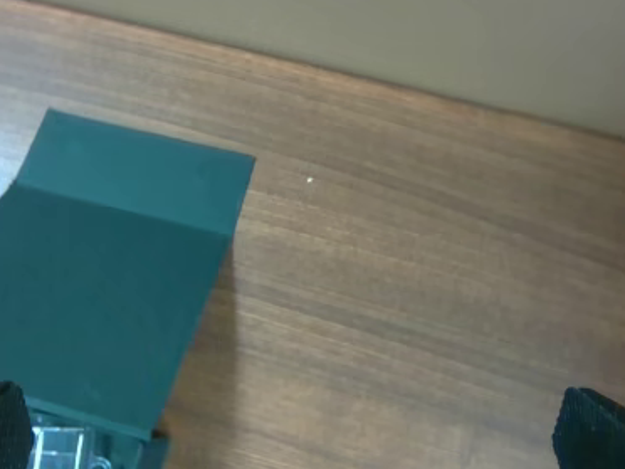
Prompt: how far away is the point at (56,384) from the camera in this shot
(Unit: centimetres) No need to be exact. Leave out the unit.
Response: 35

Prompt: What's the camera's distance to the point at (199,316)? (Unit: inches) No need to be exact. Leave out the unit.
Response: 16

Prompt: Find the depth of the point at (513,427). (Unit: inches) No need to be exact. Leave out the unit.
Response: 17

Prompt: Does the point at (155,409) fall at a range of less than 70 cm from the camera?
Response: yes

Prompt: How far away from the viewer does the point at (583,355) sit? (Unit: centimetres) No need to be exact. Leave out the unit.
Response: 46

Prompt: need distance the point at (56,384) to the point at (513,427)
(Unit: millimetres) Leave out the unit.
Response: 338

